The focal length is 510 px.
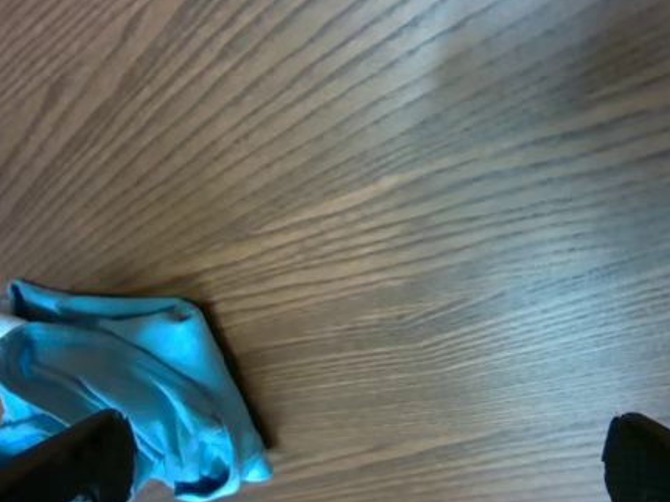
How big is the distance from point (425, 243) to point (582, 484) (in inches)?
6.82

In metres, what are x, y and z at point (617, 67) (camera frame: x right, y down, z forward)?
(0.104, -0.067, 0.178)

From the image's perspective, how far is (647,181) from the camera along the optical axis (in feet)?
0.628

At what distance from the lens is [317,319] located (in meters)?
0.296

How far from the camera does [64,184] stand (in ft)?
1.058

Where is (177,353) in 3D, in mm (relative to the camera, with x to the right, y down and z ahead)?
(-95, 63, 314)

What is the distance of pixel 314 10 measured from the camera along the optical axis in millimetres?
212

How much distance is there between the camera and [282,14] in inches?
8.59

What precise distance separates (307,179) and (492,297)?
109 millimetres

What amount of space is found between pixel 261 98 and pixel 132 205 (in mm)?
119

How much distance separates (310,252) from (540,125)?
13.3 cm

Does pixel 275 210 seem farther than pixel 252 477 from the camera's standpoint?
No

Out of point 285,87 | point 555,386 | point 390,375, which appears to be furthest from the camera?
point 390,375

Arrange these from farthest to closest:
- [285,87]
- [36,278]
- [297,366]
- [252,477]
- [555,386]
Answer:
[36,278]
[252,477]
[297,366]
[555,386]
[285,87]

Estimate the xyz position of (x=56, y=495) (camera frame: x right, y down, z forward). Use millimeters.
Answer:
(-40, 35, 75)

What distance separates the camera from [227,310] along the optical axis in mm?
322

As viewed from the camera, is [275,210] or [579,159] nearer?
[579,159]

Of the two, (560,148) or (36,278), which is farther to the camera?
(36,278)

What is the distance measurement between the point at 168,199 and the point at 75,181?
69 millimetres

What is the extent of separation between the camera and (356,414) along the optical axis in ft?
1.059

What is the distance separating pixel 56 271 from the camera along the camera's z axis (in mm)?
371

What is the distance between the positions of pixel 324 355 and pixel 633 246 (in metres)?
0.180

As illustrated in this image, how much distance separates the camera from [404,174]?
0.758 feet
